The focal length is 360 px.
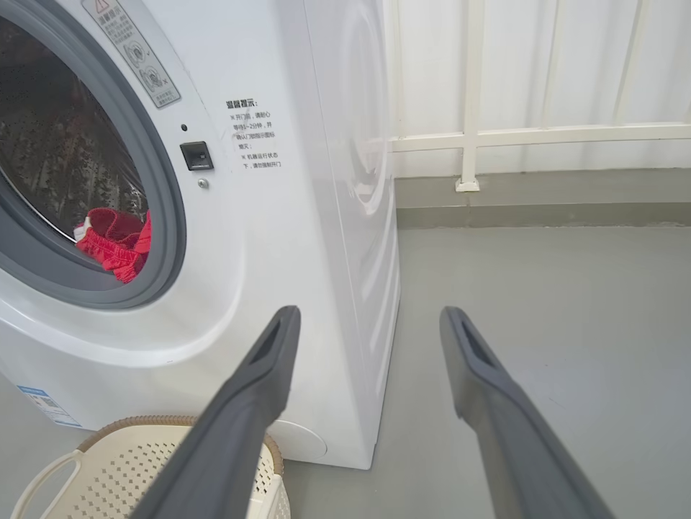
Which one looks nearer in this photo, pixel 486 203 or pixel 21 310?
pixel 21 310

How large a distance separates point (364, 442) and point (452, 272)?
508 millimetres

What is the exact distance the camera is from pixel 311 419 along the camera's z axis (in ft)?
1.36

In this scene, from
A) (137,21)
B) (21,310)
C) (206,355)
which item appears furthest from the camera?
(21,310)

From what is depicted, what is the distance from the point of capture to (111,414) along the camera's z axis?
0.53 metres

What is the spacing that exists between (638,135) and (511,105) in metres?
0.33

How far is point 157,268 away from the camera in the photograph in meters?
0.35

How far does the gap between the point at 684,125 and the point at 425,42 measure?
0.69 meters

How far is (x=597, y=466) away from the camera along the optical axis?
443 millimetres

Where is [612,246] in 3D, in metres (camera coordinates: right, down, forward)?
(0.647, -0.030, 0.829)

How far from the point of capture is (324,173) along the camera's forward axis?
270 millimetres

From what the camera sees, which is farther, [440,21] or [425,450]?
[440,21]

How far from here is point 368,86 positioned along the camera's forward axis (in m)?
0.40

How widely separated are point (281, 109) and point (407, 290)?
24.69 inches

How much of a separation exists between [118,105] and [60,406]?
530mm

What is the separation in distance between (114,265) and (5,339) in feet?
0.68

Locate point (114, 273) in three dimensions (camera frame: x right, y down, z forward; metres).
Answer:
(-0.287, 0.018, 0.443)

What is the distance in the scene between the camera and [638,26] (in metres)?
0.75

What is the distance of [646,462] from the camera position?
17.07 inches

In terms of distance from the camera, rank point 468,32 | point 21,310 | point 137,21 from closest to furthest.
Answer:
point 137,21 < point 21,310 < point 468,32

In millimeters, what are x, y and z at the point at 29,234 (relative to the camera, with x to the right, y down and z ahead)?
(-388, -31, 434)

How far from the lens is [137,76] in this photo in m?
0.25
